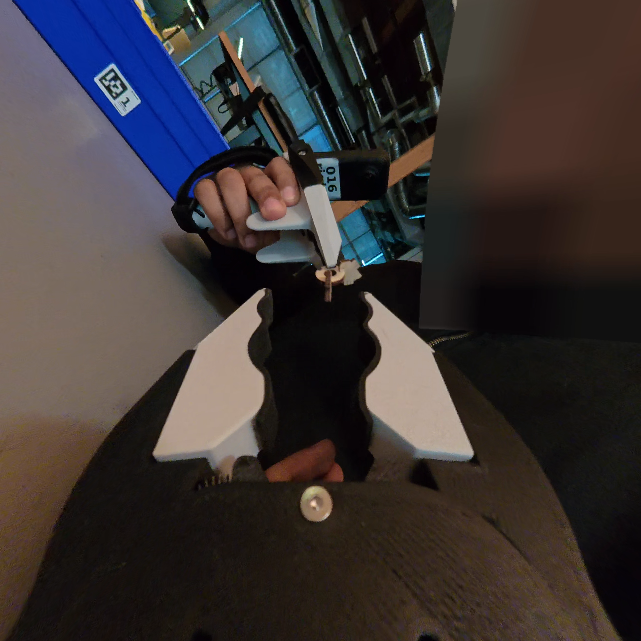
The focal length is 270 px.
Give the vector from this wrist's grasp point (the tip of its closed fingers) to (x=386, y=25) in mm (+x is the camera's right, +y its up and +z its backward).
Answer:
(802, 3552, -3103)

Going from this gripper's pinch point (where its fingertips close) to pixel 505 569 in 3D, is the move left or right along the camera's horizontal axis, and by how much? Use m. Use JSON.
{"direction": "right", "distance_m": 0.029}

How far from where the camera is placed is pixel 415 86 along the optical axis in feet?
11.004

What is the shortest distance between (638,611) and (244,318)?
22.4 cm

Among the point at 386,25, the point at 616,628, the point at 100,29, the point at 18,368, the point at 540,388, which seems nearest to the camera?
the point at 18,368

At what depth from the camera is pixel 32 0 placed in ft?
0.909

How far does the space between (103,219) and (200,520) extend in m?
0.235

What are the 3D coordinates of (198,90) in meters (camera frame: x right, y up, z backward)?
(-2.177, 4.083, -4.784)

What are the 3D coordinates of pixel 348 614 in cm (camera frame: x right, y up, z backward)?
(0.4, -4.2, -3.8)

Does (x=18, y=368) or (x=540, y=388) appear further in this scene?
(x=540, y=388)

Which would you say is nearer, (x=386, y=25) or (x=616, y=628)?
(x=616, y=628)

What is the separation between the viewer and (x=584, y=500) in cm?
15.1

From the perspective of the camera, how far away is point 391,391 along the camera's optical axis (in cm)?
7.8

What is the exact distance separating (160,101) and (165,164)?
0.215 ft

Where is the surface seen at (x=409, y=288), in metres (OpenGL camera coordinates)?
(0.106, 0.037, -0.319)

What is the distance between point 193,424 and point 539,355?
0.747 ft

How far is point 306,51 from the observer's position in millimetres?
4818

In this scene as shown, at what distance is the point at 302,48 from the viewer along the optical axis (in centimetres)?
479.3

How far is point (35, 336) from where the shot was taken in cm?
11.1

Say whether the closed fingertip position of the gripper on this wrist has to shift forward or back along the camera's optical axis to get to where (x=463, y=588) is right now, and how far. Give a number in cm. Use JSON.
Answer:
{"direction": "back", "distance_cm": 11.2}

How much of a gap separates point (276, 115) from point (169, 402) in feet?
5.563

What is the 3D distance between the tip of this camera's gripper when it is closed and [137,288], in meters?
0.134

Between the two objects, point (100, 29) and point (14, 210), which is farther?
point (100, 29)

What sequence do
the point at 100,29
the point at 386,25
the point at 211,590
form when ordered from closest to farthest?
the point at 211,590
the point at 100,29
the point at 386,25

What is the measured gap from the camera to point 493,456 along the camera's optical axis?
0.062m

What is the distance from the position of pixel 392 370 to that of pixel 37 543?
11.7cm

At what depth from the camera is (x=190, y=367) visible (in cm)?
8.6
